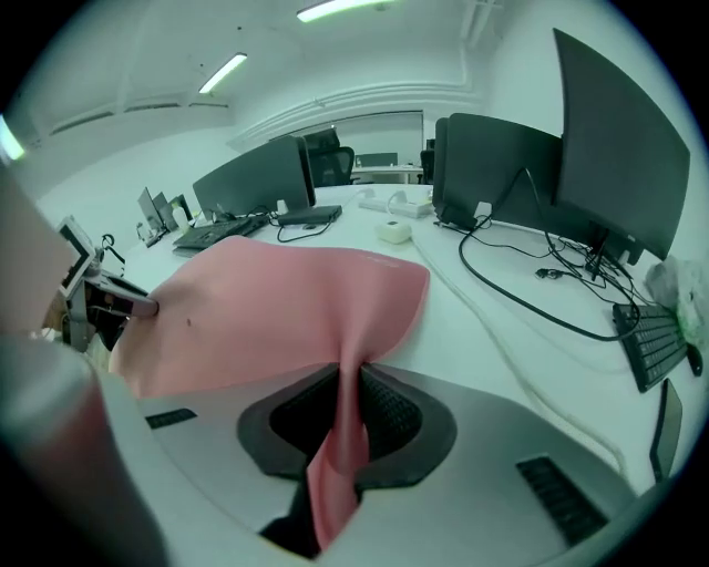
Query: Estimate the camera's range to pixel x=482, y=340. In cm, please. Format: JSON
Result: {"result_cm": 13.8}
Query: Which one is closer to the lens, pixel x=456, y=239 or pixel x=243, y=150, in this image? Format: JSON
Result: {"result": "pixel x=456, y=239"}
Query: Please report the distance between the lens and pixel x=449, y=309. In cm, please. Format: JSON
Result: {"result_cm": 17.5}
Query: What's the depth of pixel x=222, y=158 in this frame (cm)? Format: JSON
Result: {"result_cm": 271.7}
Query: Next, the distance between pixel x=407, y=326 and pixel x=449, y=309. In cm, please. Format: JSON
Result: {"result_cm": 5.9}
